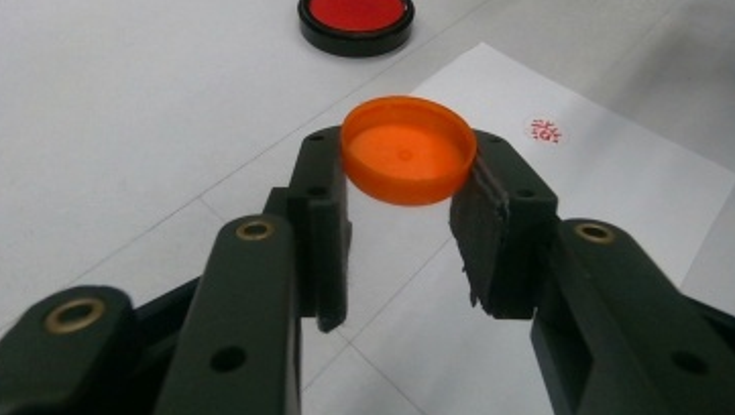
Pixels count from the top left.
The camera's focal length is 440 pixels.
Which one is farther, camera-wise: the spot at pixel (644, 102) or the spot at pixel (583, 381)?
The spot at pixel (644, 102).
Which one is farther, camera-wise: the spot at pixel (383, 273) or the spot at pixel (609, 139)?
The spot at pixel (609, 139).
Which one is farther, camera-wise: the spot at pixel (25, 265) or the spot at pixel (147, 131)?
The spot at pixel (147, 131).
